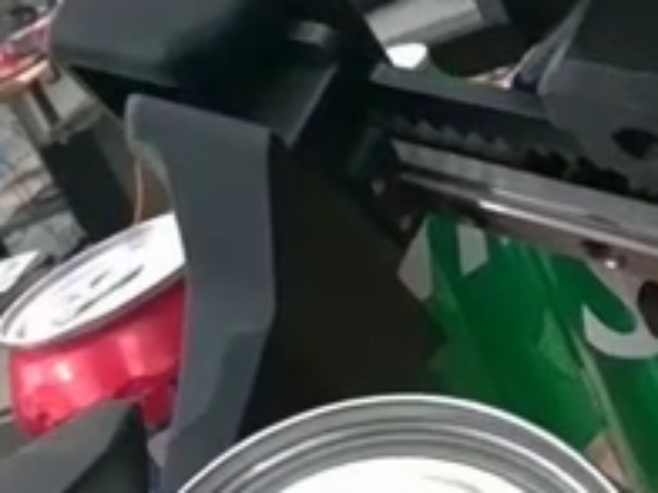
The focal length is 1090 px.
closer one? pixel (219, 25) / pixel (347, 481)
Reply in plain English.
It's pixel (347, 481).
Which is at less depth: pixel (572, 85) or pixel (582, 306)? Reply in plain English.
It looks like pixel (572, 85) is nearer.
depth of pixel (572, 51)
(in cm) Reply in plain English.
Around 11.4 cm.
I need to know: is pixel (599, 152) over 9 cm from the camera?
Yep
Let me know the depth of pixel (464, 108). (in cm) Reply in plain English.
Roughly 14.2 cm.
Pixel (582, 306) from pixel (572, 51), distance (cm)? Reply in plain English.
Estimated: 10.3 cm.
